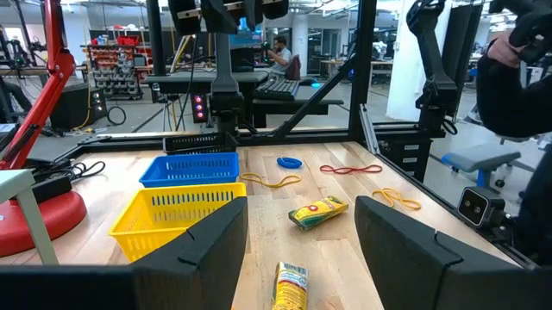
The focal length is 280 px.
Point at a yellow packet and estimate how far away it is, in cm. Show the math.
Position in the image: (291, 275)
Edges: (274, 285), (306, 286)
Size in the image = √((306 - 274)² + (286 - 285)²) = 32 px
Actual size ≈ 3.2 cm
Distance = focal length · actual size / size in the image = 280 · 3.2 / 32 = 28.0 cm
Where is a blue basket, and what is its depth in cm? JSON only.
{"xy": [175, 170], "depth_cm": 53.2}
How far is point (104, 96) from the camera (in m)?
4.710
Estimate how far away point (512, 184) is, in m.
2.357
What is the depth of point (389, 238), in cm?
8.1
